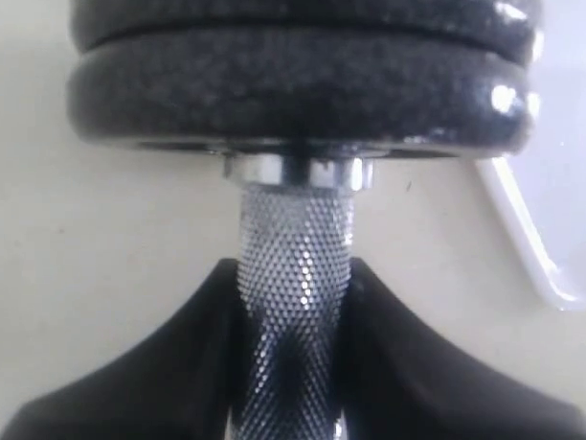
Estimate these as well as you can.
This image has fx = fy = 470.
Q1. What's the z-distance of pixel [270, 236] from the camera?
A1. As far as I can tell, pixel [270, 236] is 95 mm from the camera.

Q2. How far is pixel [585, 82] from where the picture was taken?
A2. The camera is separated from pixel [585, 82] by 235 mm.

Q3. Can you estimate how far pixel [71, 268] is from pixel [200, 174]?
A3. A straight line from pixel [200, 174] to pixel [71, 268] would be 48 mm long.

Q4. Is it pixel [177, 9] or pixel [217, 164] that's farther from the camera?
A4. Measured from the camera, the farther of pixel [177, 9] and pixel [217, 164] is pixel [217, 164].

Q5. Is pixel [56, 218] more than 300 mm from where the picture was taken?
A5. no

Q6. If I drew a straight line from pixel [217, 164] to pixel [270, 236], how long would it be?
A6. Pixel [217, 164] and pixel [270, 236] sit about 71 mm from each other.

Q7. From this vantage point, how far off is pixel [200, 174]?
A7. In this image, the depth of pixel [200, 174] is roughly 156 mm.

